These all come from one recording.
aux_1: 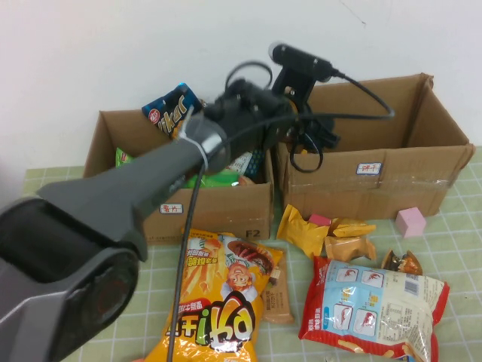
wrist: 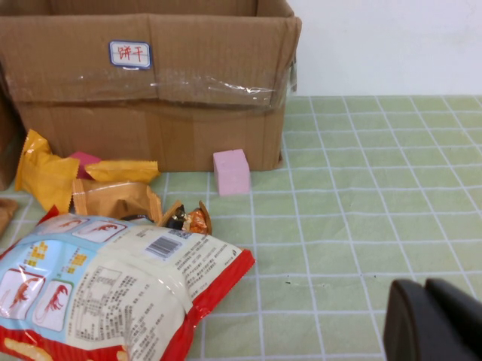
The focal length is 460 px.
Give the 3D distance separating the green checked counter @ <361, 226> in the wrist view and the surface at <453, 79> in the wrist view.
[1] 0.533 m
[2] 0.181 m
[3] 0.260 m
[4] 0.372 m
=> 4
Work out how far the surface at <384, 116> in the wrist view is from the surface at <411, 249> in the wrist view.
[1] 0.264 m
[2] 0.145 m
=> 1
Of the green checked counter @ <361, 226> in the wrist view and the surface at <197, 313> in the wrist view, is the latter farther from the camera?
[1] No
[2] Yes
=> 1
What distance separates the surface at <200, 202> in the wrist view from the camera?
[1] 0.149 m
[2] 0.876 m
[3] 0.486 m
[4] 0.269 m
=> 3
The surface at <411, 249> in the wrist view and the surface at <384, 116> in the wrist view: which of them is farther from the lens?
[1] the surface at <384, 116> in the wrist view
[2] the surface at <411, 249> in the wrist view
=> 1
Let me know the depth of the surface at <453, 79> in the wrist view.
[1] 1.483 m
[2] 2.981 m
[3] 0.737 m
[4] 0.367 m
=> 3
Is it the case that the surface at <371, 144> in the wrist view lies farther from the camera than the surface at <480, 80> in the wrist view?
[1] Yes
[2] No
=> 2
